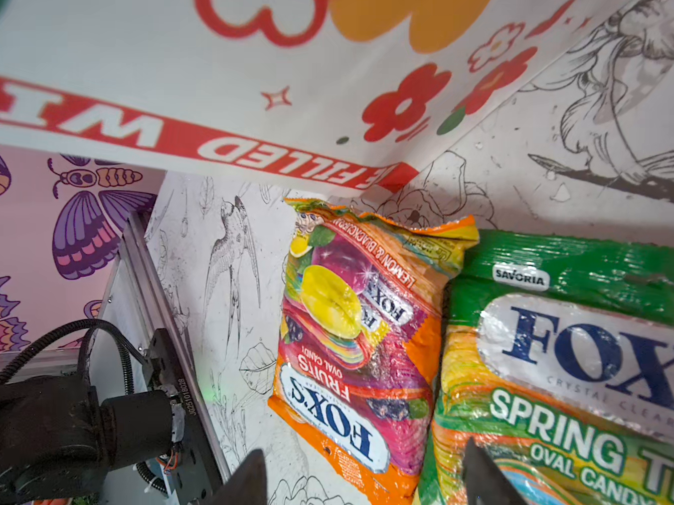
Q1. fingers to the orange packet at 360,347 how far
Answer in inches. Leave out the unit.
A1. 3.0

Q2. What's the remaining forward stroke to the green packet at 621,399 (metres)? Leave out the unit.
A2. 0.022

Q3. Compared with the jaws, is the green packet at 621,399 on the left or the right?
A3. right

